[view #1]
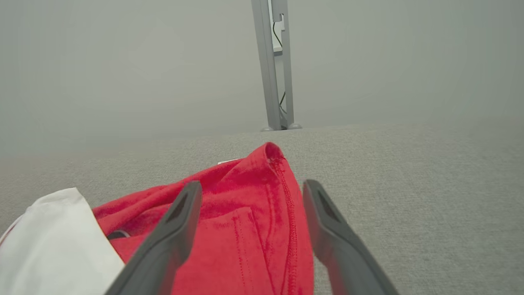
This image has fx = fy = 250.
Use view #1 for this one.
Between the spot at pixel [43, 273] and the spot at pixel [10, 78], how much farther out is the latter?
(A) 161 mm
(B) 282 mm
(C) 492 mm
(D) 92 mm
C

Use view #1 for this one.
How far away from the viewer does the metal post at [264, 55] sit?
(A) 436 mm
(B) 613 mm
B

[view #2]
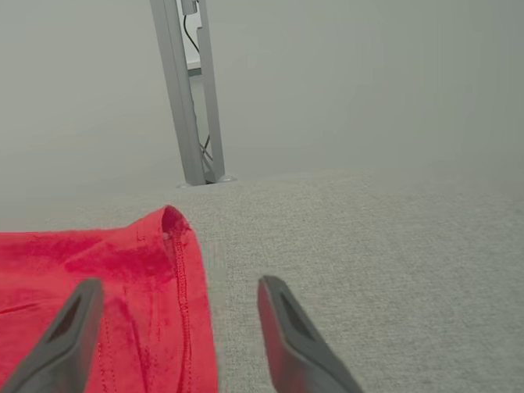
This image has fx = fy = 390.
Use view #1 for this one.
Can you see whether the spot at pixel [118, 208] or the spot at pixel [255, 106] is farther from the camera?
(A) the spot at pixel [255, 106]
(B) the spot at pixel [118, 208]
A

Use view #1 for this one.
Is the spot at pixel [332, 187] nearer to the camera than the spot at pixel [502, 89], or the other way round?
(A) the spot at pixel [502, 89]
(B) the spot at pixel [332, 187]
B

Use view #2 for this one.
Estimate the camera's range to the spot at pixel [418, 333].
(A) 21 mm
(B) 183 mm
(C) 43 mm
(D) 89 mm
B

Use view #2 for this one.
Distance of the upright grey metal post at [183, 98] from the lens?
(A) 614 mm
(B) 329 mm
A

